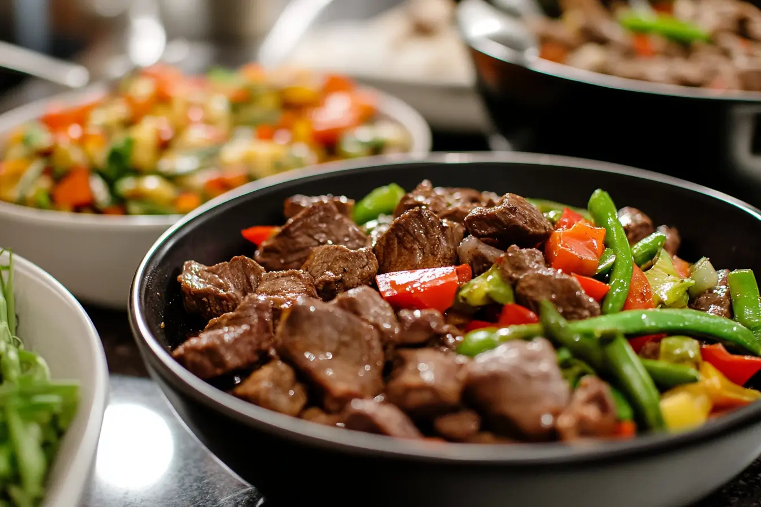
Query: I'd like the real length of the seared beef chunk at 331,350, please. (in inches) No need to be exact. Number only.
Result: 2
